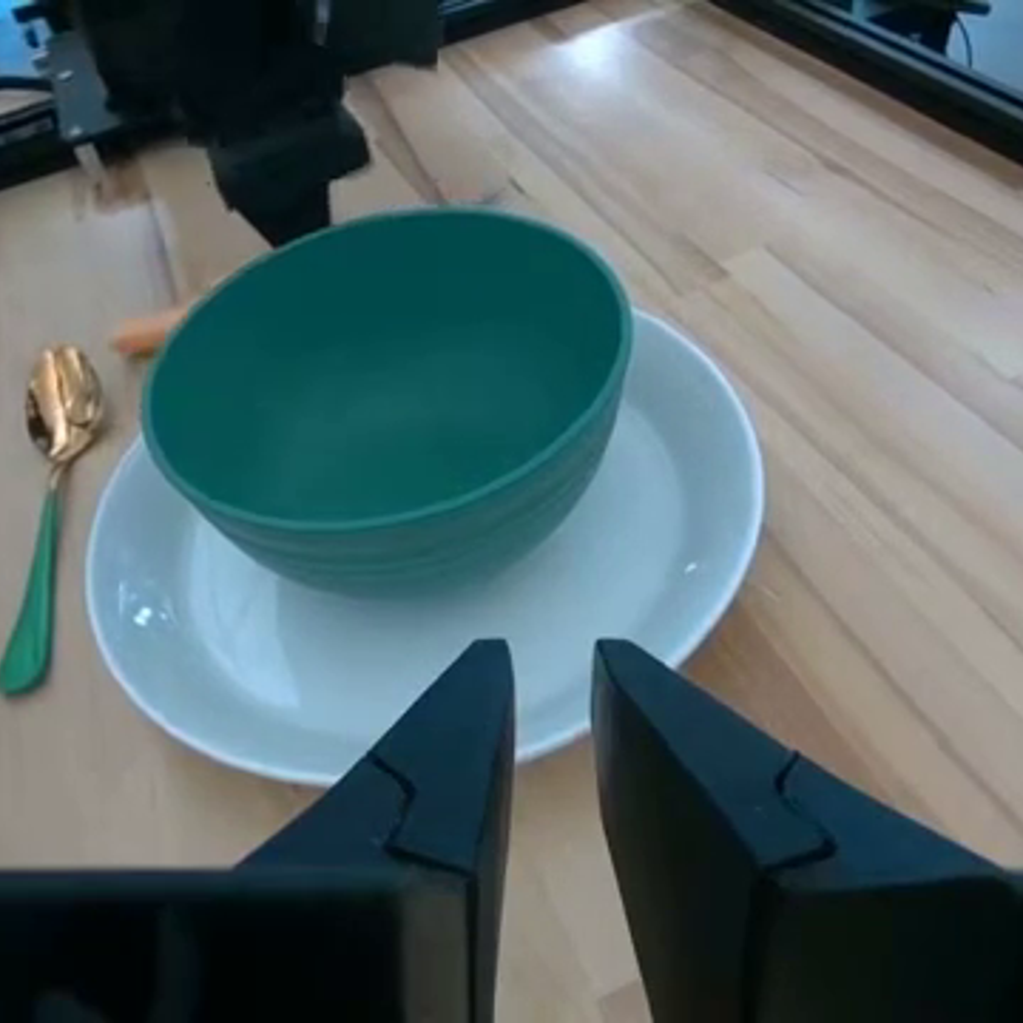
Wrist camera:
### To slide the teal handle to the nearest side edge of the photo, which way should it move, left or right?
Left.

### Suppose the right side of the image were blacked out. Would the teal handle be hidden?
No.

